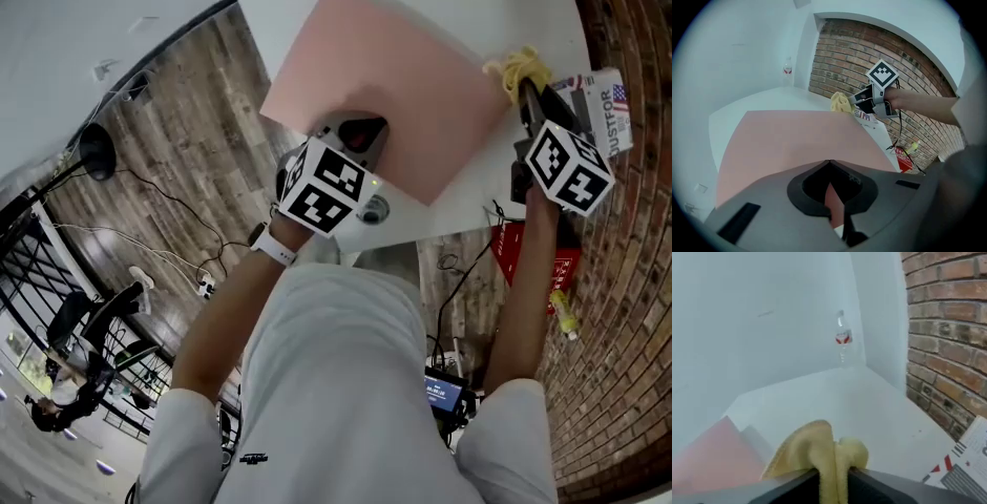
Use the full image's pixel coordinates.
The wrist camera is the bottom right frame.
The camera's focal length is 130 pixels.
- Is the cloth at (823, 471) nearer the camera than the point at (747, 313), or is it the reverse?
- The cloth at (823, 471) is in front.
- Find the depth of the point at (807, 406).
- Around 34 cm.
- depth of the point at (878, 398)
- It's roughly 31 cm from the lens.
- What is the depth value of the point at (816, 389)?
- Estimated at 42 cm.
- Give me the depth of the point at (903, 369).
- The camera is 57 cm from the point at (903, 369).
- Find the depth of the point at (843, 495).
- Close to 8 cm.
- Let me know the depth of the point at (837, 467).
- Its depth is about 8 cm.
